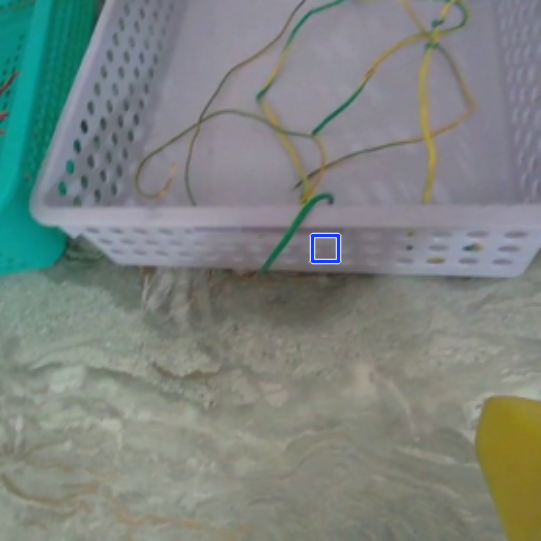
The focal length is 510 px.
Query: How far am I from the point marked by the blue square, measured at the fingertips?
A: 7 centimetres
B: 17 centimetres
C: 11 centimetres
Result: B
